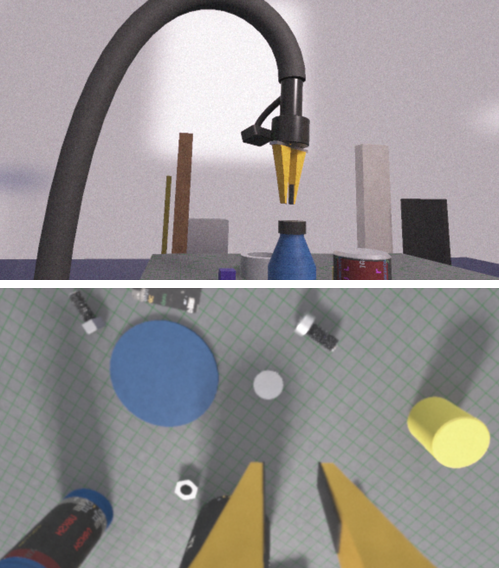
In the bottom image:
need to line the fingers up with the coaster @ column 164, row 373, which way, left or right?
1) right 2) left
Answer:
2
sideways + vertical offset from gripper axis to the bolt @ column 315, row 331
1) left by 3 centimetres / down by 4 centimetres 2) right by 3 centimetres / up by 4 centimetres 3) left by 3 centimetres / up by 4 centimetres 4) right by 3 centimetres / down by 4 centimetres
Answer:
2
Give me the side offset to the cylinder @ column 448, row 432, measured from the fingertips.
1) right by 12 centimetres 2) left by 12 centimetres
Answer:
1
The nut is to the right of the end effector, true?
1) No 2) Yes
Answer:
1
